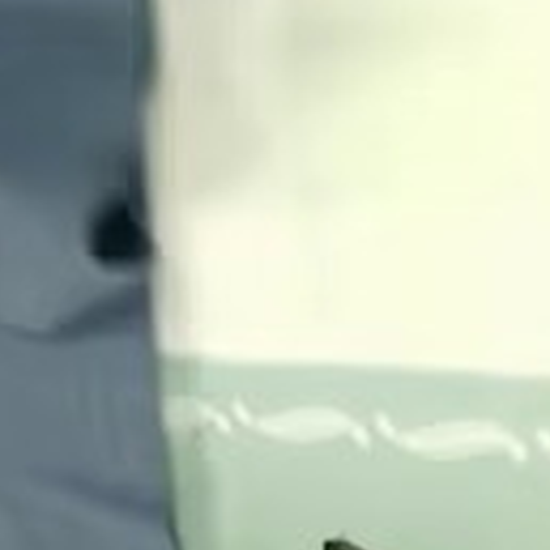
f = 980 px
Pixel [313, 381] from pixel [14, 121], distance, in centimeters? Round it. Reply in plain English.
The distance from pixel [313, 381] to pixel [14, 121] is 10 cm.
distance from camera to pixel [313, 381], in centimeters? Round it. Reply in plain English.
The range from the camera to pixel [313, 381] is 25 cm.
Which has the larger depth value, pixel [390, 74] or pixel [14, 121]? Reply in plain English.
Of pixel [390, 74] and pixel [14, 121], the camera is farther from pixel [14, 121].
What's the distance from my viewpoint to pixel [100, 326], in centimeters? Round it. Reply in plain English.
The camera sees pixel [100, 326] at a depth of 27 cm.
